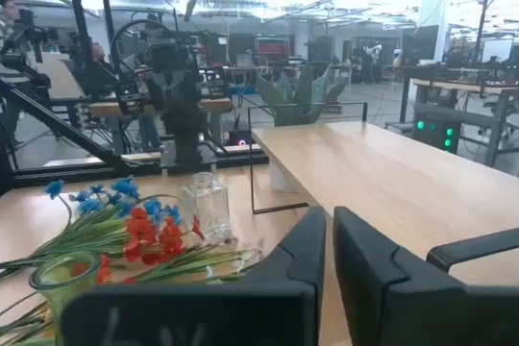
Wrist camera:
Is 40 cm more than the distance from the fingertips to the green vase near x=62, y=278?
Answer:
yes
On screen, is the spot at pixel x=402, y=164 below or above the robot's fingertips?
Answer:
above
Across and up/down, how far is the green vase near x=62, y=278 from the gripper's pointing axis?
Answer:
left by 15.9 cm; down by 7.4 cm
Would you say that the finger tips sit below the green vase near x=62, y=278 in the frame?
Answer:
no
